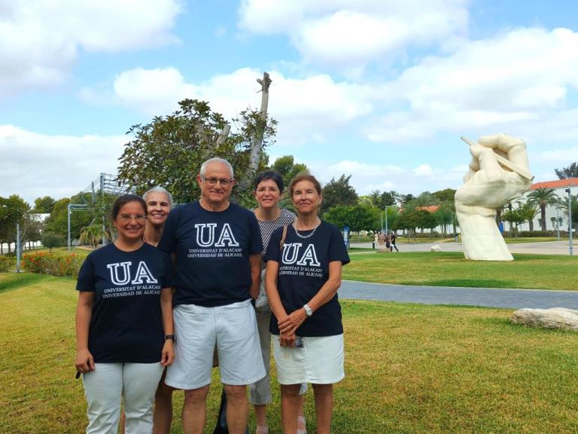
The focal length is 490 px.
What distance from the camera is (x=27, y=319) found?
9062 mm

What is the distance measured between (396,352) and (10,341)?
17.8 feet

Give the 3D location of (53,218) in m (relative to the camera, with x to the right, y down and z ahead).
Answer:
(-27.73, 0.22, 60.22)

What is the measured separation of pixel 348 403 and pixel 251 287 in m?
1.65

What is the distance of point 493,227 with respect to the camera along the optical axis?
18.8m

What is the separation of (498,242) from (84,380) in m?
18.5

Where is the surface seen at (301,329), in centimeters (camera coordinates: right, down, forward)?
(7, 64, 282)

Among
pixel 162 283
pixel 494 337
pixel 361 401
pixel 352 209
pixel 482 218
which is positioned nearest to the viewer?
pixel 162 283

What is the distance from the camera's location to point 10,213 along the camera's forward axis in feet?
55.2

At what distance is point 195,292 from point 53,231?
195 feet

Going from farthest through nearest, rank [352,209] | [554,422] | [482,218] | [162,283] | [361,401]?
[352,209] → [482,218] → [361,401] → [554,422] → [162,283]

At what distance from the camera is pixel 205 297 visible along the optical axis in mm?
2679

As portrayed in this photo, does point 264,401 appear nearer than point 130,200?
No

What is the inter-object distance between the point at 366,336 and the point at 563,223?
66.3m

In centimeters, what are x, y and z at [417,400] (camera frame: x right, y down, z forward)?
(104, 148, 391)

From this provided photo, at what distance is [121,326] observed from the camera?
2.57m

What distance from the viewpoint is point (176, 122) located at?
5.34m

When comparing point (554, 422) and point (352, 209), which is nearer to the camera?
point (554, 422)

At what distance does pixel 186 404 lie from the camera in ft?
9.05

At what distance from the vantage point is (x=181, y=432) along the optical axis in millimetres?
3592

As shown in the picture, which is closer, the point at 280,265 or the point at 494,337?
the point at 280,265

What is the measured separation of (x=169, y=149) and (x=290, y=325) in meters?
2.96

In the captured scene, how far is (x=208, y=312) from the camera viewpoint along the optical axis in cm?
269
